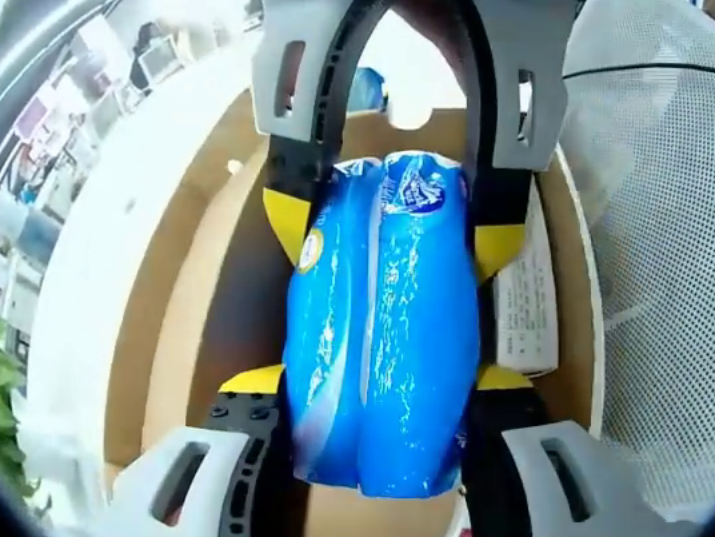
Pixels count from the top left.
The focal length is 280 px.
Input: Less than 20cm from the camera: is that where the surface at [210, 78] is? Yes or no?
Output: No.
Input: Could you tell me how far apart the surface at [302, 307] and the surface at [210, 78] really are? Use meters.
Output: 0.726m.
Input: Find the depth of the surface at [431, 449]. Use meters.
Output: 0.070m.
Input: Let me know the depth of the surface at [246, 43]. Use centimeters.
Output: 59.1cm.
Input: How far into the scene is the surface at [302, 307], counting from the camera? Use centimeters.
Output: 9.7cm.
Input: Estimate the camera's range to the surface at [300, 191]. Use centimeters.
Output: 10.2cm.
